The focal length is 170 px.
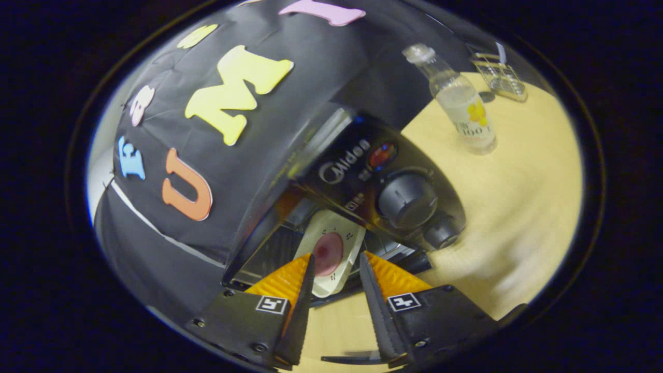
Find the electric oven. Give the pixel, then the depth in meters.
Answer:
(362,176), 0.082 meters

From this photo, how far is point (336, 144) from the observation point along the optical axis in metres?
0.071

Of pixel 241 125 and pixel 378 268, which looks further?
pixel 241 125

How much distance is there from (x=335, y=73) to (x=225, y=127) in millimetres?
384

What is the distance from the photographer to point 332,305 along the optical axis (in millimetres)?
238

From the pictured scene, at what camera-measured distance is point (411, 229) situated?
0.380 feet

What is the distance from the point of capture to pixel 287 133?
454 mm

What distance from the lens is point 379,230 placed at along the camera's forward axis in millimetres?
111

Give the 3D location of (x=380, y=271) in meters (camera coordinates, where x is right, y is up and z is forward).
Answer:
(0.035, -0.065, 0.102)

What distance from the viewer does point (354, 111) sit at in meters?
0.068

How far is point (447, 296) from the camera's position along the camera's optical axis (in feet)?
0.174

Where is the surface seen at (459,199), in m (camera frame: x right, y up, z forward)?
(0.103, -0.008, 0.106)

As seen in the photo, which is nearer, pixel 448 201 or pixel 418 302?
pixel 418 302

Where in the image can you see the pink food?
[327, 253]

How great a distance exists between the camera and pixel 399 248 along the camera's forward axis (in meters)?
0.174

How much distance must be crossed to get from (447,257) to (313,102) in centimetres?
49.2

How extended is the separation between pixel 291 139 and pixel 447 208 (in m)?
0.454

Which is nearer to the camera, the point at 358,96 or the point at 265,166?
the point at 358,96

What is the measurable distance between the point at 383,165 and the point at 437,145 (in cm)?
25.9
